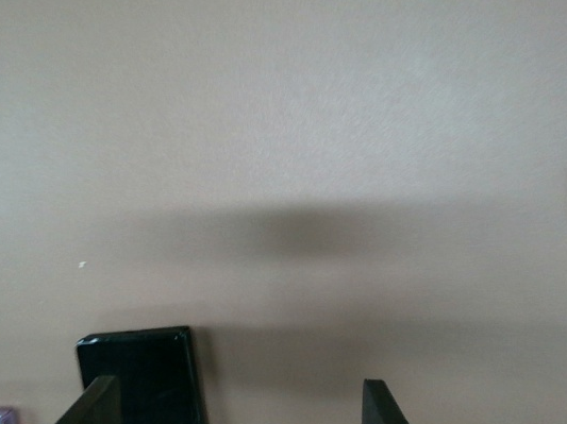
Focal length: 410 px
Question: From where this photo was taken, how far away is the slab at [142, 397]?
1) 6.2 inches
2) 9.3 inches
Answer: 2) 9.3 inches

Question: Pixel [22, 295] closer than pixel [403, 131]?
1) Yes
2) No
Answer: 2) No

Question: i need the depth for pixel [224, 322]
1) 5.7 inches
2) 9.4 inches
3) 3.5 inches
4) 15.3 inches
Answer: 2) 9.4 inches

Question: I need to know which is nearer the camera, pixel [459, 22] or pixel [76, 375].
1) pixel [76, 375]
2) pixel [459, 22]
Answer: 2) pixel [459, 22]

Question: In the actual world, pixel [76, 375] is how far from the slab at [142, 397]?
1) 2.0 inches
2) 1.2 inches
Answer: 1) 2.0 inches

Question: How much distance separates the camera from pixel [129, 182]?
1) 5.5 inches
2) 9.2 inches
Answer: 2) 9.2 inches

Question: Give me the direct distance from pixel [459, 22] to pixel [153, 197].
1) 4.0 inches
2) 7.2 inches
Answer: 2) 7.2 inches

